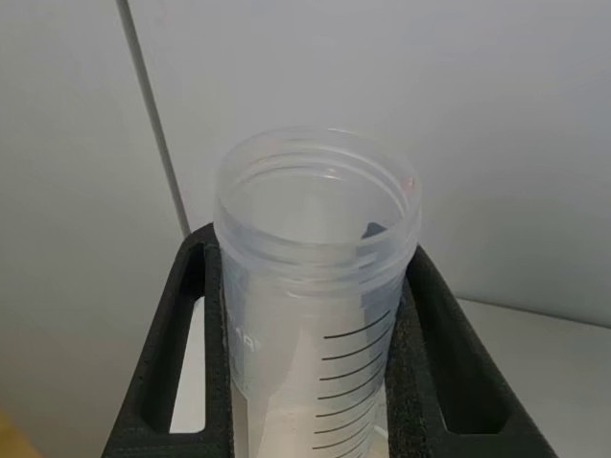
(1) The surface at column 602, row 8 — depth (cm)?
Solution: Depth: 22.4 cm.
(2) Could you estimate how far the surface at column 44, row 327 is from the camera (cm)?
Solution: Maybe 57.7 cm.
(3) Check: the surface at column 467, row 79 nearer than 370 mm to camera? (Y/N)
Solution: Y
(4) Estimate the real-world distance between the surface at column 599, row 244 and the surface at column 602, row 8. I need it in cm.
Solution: Straight line: 11.5 cm.
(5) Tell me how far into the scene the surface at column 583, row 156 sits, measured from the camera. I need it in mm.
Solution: About 268 mm.
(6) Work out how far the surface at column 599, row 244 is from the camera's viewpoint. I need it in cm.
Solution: That's 29.7 cm.
